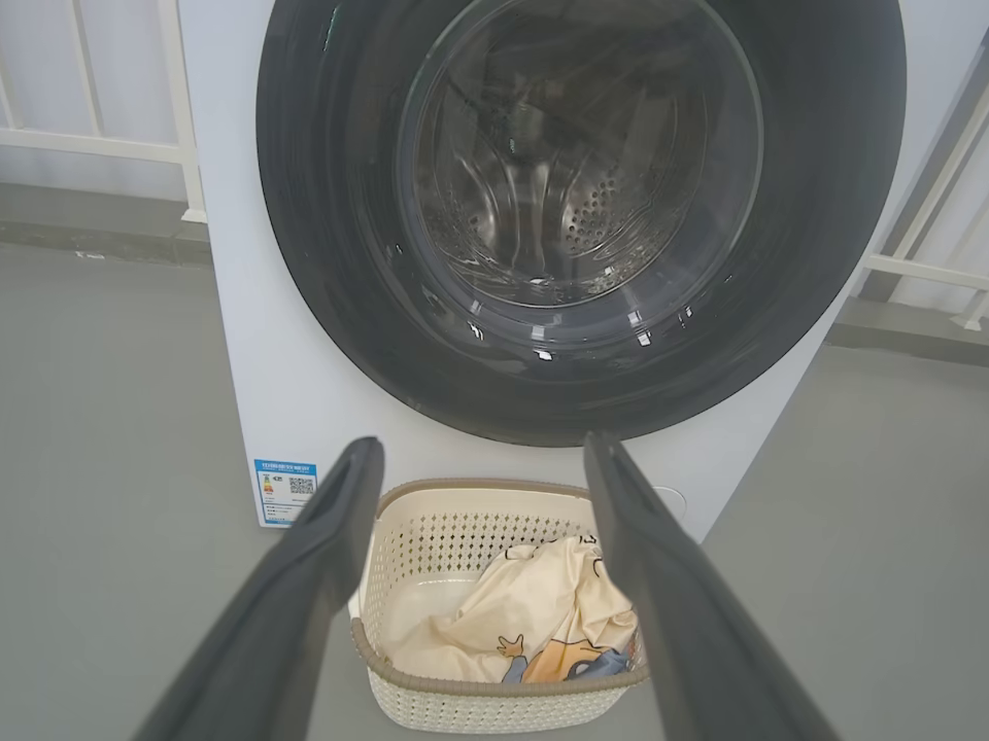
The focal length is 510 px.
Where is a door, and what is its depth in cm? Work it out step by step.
Location: (324, 207)
Edge pixels: (271, 223), (874, 223)
Size in the image = 874 − 271 = 603 px
True size ≈ 45.6 cm
Depth = focal length × true size ÷ size in the image = 510 × 45.6 ÷ 603 = 38.6 cm
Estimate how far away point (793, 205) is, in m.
0.394
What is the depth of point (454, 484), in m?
0.558
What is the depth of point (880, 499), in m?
0.830
